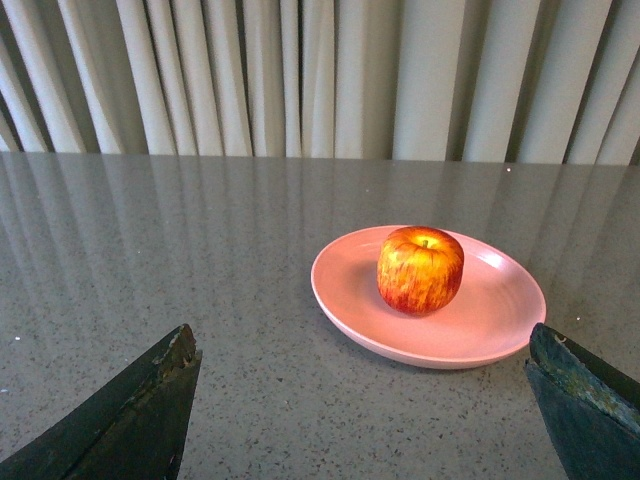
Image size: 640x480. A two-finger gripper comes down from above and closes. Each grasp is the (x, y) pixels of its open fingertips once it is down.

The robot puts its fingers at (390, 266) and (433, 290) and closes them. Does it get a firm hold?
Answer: No

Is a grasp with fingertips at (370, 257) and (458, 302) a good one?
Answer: Yes

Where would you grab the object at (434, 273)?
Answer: [[365, 265], [473, 282]]

